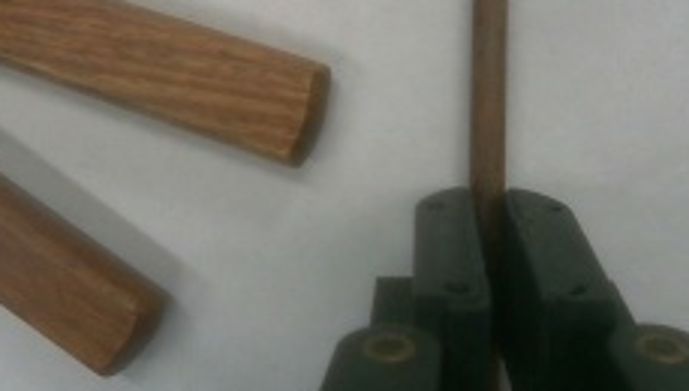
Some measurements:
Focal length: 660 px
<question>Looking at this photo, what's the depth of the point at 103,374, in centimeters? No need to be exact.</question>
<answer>11cm.</answer>
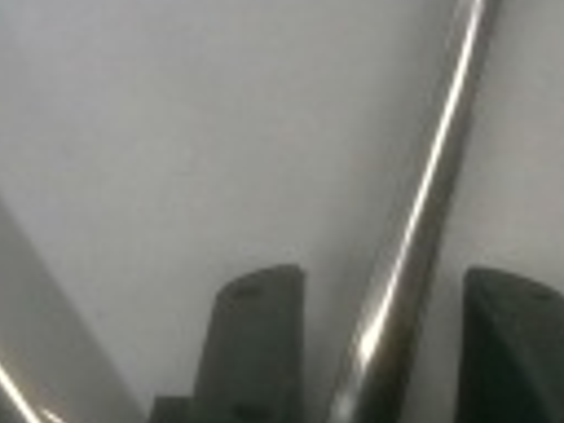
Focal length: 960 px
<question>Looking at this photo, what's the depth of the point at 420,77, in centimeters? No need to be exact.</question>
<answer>11cm.</answer>
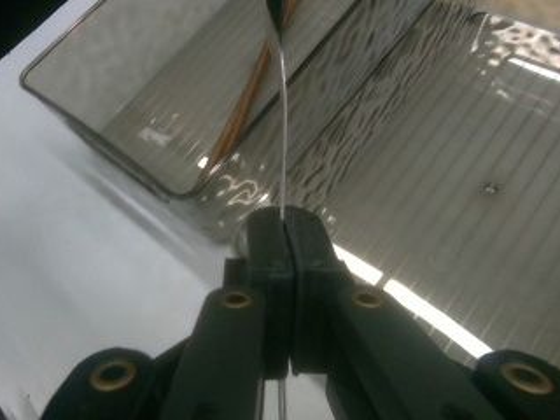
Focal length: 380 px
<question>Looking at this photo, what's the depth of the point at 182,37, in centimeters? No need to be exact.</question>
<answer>31cm.</answer>
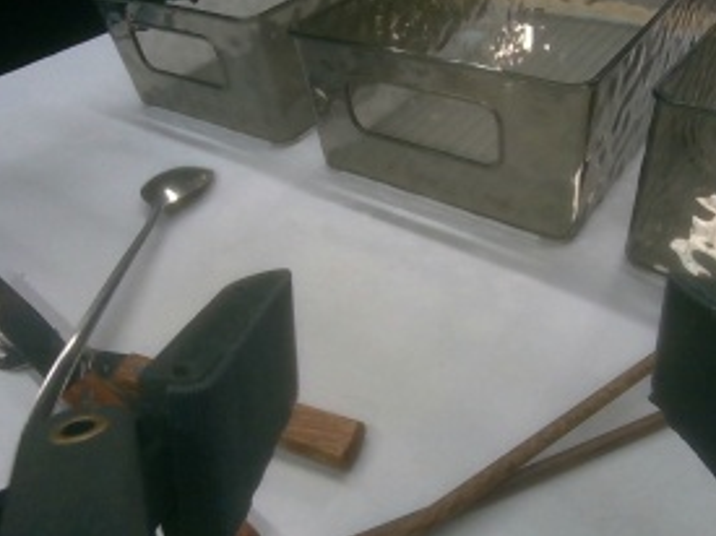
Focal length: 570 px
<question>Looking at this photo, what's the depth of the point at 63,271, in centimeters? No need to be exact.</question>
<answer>29cm.</answer>
